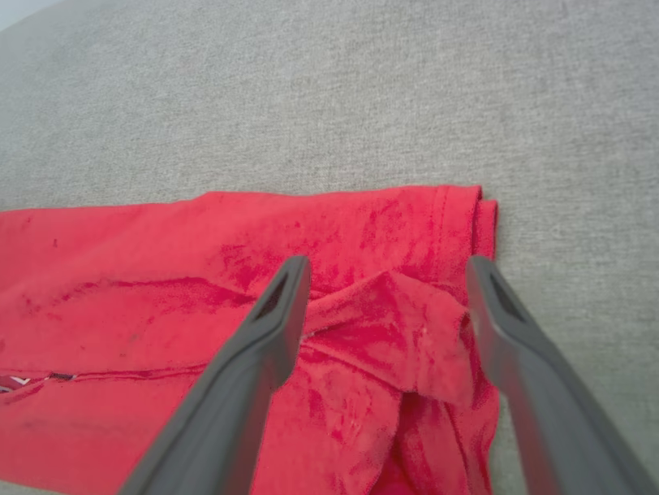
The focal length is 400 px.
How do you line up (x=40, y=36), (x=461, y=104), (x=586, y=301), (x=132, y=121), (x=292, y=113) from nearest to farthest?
(x=586, y=301) < (x=461, y=104) < (x=292, y=113) < (x=132, y=121) < (x=40, y=36)

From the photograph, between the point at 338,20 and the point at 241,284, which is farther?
the point at 338,20

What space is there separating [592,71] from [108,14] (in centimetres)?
40.8

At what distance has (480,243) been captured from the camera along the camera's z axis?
14.3 centimetres

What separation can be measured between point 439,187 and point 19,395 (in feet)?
0.773

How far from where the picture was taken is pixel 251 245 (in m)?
0.177

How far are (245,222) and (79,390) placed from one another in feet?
0.383

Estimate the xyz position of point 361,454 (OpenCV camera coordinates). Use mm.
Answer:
(11, 69, 131)

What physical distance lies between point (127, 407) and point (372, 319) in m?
0.123

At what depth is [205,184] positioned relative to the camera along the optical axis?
8.56 inches

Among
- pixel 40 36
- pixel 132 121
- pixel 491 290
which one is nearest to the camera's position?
pixel 491 290

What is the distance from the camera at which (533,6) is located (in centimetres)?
17.3

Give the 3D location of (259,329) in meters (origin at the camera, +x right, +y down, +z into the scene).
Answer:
(-0.014, 0.017, 0.084)

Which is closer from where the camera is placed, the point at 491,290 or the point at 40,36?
the point at 491,290

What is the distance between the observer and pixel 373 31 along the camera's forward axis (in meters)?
0.210

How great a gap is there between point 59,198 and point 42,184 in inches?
1.11

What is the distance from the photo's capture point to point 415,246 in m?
0.149

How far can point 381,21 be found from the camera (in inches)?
8.29

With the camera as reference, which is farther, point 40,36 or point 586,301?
point 40,36

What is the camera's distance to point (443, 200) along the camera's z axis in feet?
0.490

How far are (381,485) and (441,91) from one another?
161mm

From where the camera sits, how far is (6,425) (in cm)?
21.9

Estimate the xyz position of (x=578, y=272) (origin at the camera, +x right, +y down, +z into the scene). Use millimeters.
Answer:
(87, 9, 129)
